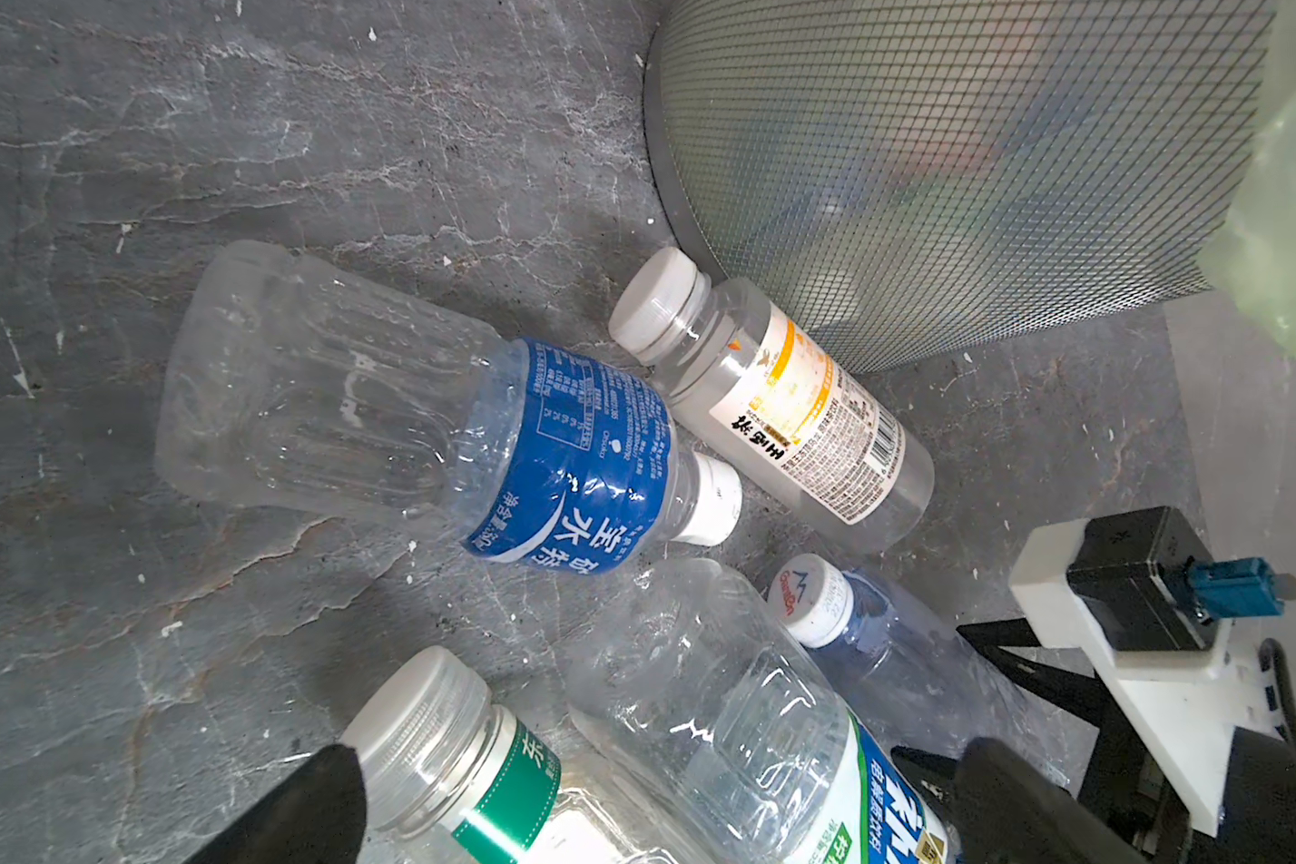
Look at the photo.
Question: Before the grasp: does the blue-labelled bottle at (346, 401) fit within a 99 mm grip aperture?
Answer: Yes.

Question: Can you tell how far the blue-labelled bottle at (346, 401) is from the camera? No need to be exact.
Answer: 140 mm.

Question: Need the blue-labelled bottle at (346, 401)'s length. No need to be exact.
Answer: 159 mm.

